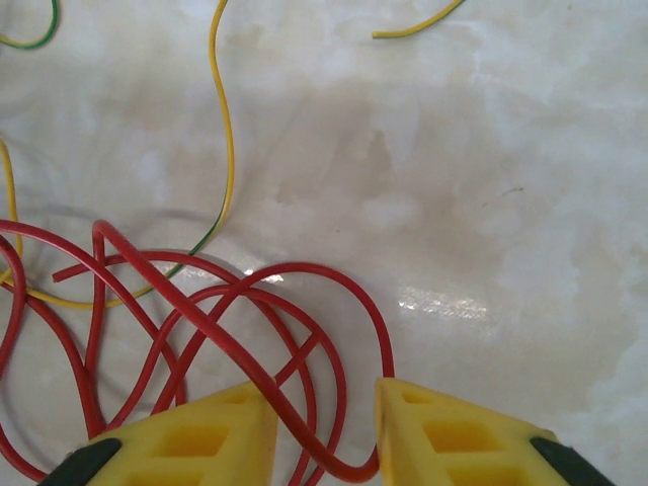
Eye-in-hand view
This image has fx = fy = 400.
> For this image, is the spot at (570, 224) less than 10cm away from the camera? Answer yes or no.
No.
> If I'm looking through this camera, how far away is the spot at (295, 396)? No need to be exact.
14cm.
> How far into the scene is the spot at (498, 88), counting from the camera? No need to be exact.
13cm.
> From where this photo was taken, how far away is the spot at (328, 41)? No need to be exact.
13cm.
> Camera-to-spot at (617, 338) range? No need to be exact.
14cm.
